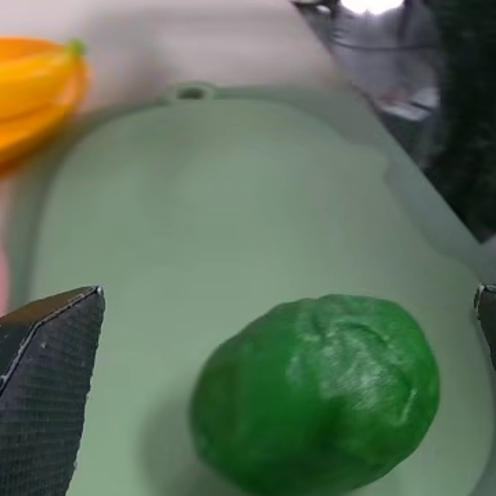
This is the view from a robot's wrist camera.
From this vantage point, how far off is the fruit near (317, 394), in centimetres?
Around 13 centimetres
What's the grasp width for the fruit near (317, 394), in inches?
Around 3 inches
